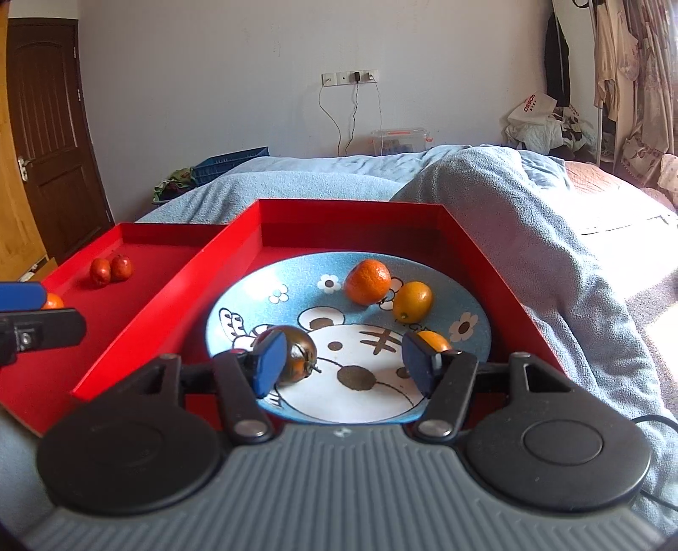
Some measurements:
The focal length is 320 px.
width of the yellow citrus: 31 millimeters
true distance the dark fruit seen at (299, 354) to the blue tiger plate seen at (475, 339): 120 millimeters
